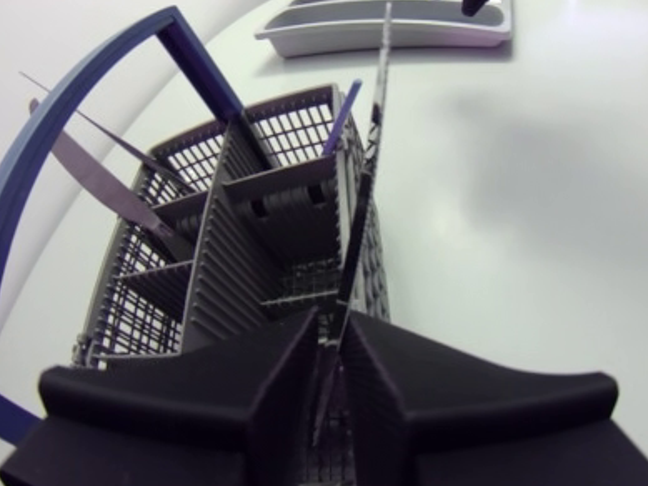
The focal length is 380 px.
The distance from the camera to the cutlery basket near (229,237) is 8.0 inches.
Pixel (135,132) lies at a distance from pixel (450,258) of about 21.7 inches.
Between the blue handle near (7,197) and pixel (34,350), the lens is nearest to the blue handle near (7,197).
